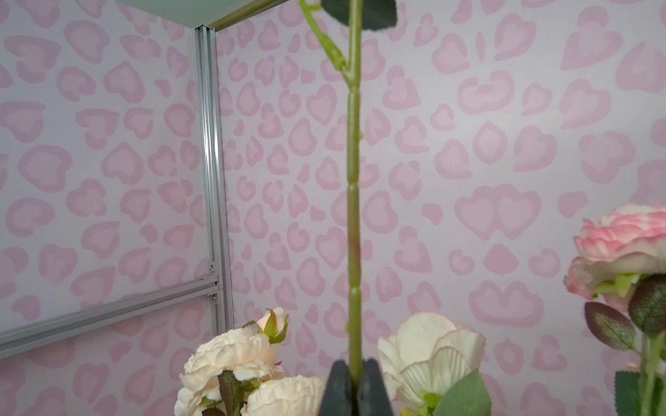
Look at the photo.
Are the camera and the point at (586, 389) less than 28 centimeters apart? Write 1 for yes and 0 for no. 0
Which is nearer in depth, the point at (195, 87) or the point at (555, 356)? point at (555, 356)
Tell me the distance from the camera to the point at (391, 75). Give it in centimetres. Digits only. 59.3
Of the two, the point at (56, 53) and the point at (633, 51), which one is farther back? point at (56, 53)
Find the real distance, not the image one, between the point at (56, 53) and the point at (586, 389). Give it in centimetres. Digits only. 94.7
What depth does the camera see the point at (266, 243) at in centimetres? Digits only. 76.1
